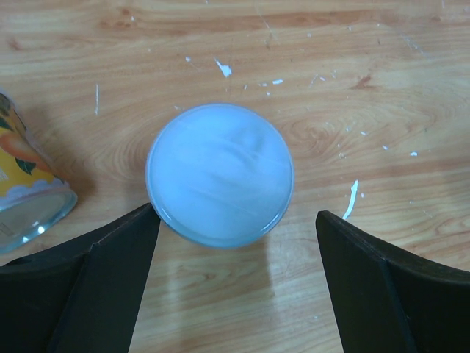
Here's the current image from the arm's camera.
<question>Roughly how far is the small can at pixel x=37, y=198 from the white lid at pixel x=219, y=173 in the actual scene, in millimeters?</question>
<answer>Approx. 85 millimetres</answer>
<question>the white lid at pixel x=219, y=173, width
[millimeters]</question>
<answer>Approx. 70 millimetres</answer>
